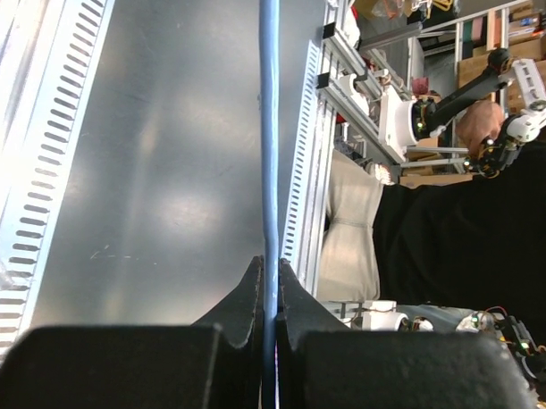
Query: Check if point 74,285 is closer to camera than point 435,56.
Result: yes
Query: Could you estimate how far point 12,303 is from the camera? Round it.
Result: roughly 28 cm
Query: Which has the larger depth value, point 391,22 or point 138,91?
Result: point 391,22
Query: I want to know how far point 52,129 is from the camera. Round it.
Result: roughly 31 cm
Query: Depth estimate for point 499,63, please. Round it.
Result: roughly 74 cm
